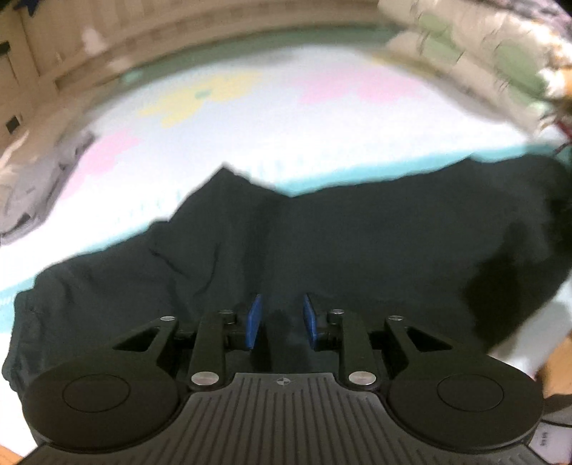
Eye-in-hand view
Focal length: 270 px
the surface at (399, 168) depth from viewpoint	31.5 centimetres
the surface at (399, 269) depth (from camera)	22.5 centimetres
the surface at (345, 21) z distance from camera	93.6 centimetres
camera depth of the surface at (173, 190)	33.7 centimetres
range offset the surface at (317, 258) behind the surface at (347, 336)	15.7 centimetres
